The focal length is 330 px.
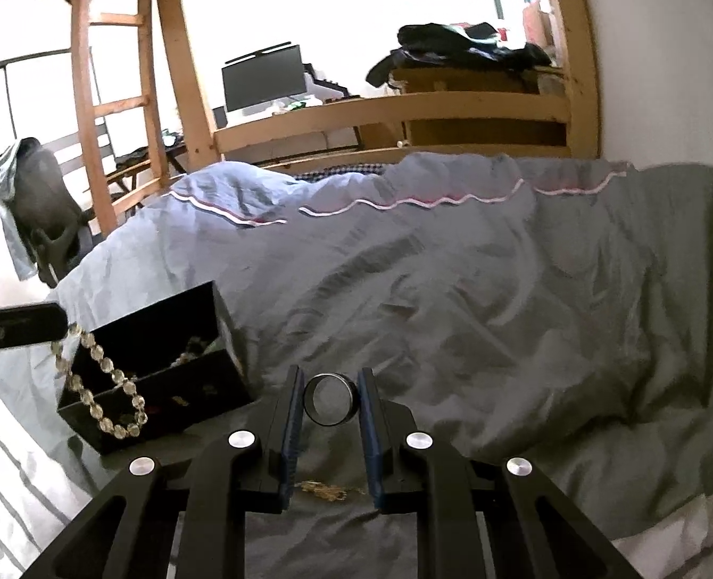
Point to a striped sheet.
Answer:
(2, 466)

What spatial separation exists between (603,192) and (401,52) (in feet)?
2.10

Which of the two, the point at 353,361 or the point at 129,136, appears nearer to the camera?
the point at 353,361

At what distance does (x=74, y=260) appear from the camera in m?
1.08

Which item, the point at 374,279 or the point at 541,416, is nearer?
the point at 541,416

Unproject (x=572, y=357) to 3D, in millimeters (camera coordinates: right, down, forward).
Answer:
(161, 48, 202)

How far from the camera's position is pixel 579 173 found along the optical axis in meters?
0.48

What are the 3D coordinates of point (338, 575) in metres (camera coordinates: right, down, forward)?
(-0.007, 0.168, 0.139)

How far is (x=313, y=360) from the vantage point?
26.9 centimetres

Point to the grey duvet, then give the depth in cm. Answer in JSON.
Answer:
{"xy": [491, 301], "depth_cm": 27.5}

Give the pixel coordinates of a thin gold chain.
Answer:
(321,489)

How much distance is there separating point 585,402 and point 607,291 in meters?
0.14

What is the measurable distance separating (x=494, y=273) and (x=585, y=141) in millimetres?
750

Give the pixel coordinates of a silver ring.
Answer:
(330, 399)

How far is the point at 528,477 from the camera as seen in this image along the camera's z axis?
0.06 metres

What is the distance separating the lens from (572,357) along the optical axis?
202 mm

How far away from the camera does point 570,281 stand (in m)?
0.27

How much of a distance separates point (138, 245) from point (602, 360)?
2.093ft

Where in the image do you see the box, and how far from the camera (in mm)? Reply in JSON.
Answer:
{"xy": [172, 380], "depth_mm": 213}

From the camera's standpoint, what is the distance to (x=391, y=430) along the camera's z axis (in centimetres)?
8.7

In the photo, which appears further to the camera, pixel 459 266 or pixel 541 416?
pixel 459 266

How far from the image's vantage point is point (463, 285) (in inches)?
11.67
